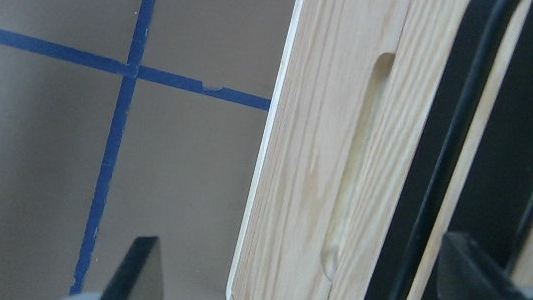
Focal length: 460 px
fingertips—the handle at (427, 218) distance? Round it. 5 cm
